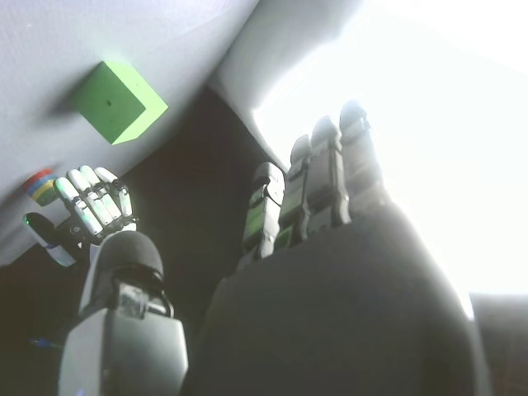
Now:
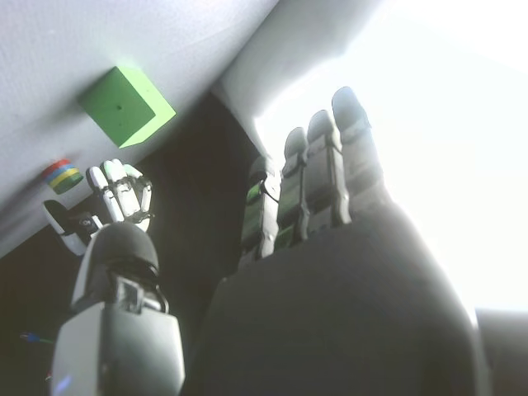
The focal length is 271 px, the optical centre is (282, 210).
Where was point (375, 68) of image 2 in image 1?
[372, 50]
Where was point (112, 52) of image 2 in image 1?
[98, 46]
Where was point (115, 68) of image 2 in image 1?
[102, 62]
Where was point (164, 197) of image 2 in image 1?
[165, 197]
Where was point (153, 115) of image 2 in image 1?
[144, 109]
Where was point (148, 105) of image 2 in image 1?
[138, 99]
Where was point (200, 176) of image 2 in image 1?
[201, 172]
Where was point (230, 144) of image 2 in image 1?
[230, 138]
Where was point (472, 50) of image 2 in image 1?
[472, 26]
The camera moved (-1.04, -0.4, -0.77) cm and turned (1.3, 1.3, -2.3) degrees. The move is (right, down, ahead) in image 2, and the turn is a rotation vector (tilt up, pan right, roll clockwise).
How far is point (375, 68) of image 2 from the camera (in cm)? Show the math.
In image 1: (372, 50)
Lens distortion: small
With the camera's turn undone = (372, 50) rotated by (-1.3, -1.3, 2.3) degrees = (370, 63)
Disparity in x = 370 - 375 = -5 px, too small to triangulate
Depth by eye ~ 47.9 cm
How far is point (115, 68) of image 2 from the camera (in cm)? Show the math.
In image 1: (102, 62)
Lens distortion: small
With the camera's turn undone = (102, 62) rotated by (-1.3, -1.3, 2.3) degrees = (101, 61)
Disparity in x = 101 - 115 = -14 px
Pixels from centre = 101 - 282 = -181 px
Depth = (focal length * move right - pixels from centre * move ahead) / disparity = (271 * (-1.04) - (-181) * (-0.77)) / (-14) = (-281.84 - 139.37) / (-14) = -421.21 / (-14) = 30.1 cm
